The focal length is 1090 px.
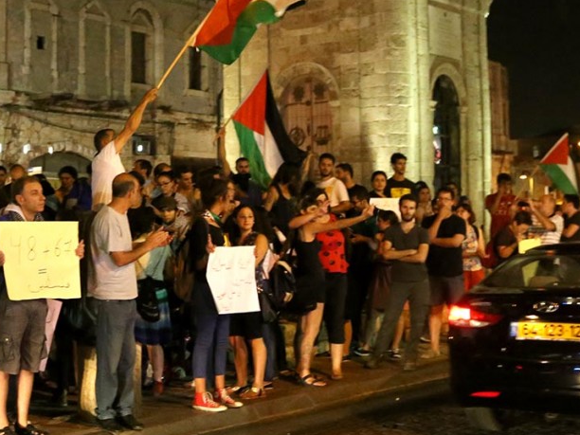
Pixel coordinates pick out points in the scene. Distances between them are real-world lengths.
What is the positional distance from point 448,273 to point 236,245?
3.95 meters

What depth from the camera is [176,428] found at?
907 cm

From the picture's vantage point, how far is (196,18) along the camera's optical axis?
4220cm

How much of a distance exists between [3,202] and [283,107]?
38.8 feet

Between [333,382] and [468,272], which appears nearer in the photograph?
[333,382]

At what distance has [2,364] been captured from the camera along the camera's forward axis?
804 cm

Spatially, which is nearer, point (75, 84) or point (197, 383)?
point (197, 383)

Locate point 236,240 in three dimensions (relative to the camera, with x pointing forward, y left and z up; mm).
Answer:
(10064, 496, -211)

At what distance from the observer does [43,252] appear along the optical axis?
26.4 feet

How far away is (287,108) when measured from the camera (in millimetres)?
20151

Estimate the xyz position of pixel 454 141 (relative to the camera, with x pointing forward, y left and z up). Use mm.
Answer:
(20821, -3105, 1437)

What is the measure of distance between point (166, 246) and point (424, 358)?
172 inches

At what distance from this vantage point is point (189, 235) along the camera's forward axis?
9630 mm

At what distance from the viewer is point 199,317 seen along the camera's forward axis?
9.53 m

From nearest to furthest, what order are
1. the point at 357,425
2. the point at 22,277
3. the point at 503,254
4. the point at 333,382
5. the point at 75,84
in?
the point at 22,277 → the point at 357,425 → the point at 333,382 → the point at 503,254 → the point at 75,84

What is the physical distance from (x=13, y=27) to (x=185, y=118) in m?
8.91

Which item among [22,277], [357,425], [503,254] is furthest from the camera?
[503,254]

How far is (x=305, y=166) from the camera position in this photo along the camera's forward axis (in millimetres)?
18811

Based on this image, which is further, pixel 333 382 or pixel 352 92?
pixel 352 92

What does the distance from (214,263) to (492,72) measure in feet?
126

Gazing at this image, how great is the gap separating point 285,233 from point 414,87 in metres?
8.81

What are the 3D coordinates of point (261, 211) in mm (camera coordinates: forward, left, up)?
(10317, 275, 54)

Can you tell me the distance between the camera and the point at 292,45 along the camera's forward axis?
1986cm
